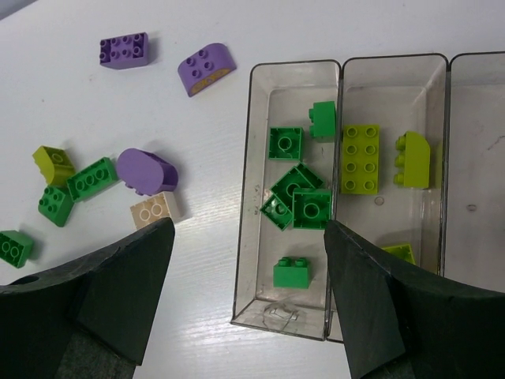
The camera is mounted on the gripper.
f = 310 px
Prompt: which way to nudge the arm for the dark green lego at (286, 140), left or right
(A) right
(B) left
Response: (A)

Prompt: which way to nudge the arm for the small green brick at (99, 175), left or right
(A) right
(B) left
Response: (B)

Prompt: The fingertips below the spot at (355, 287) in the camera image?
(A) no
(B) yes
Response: (A)

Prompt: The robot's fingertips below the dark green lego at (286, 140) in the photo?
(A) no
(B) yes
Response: (B)

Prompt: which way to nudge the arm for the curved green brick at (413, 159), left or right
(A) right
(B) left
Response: (A)

